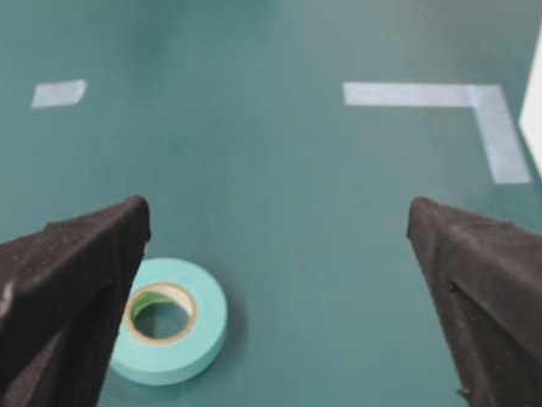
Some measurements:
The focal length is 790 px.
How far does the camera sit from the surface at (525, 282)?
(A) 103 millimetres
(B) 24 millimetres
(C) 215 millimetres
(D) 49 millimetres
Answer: (A)
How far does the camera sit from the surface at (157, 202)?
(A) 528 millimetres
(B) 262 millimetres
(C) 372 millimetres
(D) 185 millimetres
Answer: (C)
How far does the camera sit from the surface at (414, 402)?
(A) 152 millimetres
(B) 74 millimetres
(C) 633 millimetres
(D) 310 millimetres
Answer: (D)
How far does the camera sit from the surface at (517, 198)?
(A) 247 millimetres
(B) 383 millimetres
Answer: (B)
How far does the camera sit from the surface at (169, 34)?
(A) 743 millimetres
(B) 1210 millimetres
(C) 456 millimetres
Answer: (C)
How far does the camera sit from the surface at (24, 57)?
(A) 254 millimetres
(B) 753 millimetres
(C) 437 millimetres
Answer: (C)
